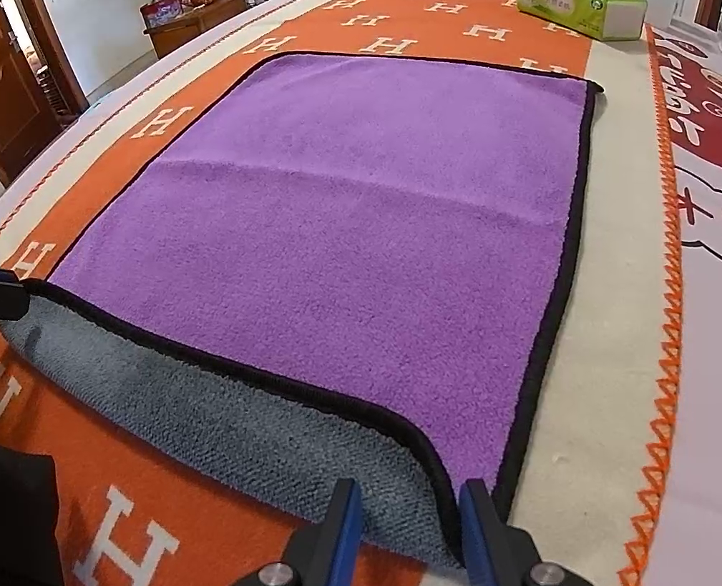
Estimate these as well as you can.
* **viewer distance to the point at (x=283, y=205):** 231 millimeters
* **the point at (x=365, y=419) camera depth:** 134 millimeters
* **d(the point at (x=365, y=419), the point at (x=283, y=205)):** 137 millimeters
* **measured depth of the point at (x=225, y=264):** 210 millimeters
* **the point at (x=230, y=347) vs the point at (x=646, y=401) nearer:** the point at (x=646, y=401)
* **the point at (x=201, y=150) camera range:** 288 millimeters
